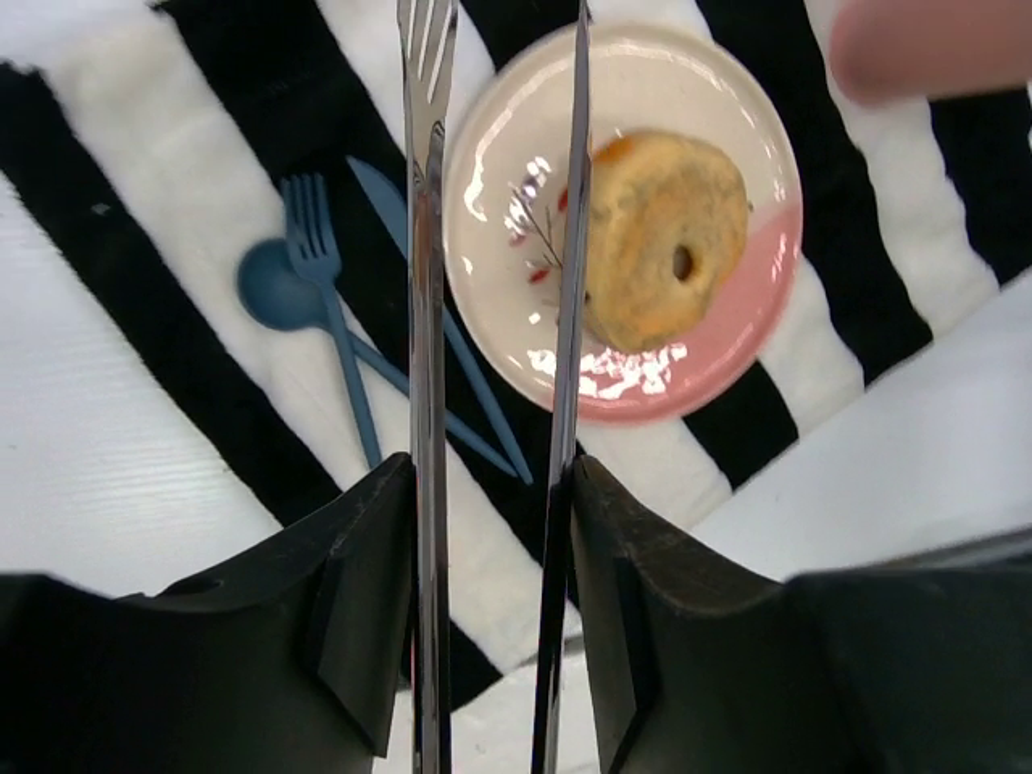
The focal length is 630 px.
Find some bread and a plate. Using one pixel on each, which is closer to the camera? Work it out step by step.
Bread: pixel (668, 224), depth ≈ 29.5 cm
Plate: pixel (657, 76), depth ≈ 32.9 cm
Depths: 29.5 < 32.9
Answer: bread
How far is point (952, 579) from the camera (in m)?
0.034
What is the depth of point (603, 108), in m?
0.325
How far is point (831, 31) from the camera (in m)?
0.352
